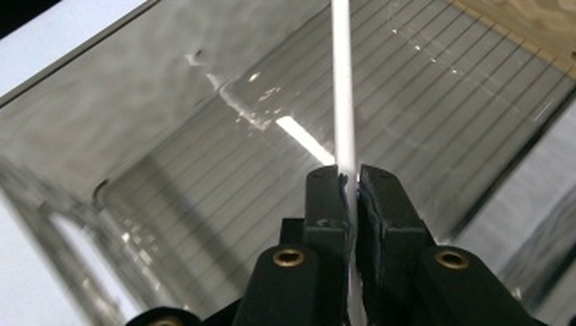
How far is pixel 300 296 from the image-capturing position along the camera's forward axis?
60 mm

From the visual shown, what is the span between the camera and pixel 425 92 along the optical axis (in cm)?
21.5

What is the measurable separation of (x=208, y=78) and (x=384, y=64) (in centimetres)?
10.4

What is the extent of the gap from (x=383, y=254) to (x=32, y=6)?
347 millimetres

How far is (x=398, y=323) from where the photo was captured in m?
0.075

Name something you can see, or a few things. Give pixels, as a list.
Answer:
- stick (342,71)

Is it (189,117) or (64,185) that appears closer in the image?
(64,185)

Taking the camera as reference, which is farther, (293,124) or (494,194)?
(293,124)

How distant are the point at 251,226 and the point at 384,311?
5.11 inches

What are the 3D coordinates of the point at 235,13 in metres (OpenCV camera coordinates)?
(-0.028, -0.080, 0.206)

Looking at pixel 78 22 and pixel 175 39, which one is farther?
pixel 78 22

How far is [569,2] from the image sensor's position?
0.647 ft

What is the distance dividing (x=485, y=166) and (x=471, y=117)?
30mm

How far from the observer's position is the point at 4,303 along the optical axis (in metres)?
0.204

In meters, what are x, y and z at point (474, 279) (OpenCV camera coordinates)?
(0.031, 0.020, 0.062)

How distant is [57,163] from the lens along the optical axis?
188 millimetres

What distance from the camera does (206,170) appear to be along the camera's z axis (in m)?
0.217

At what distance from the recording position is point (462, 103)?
209 millimetres
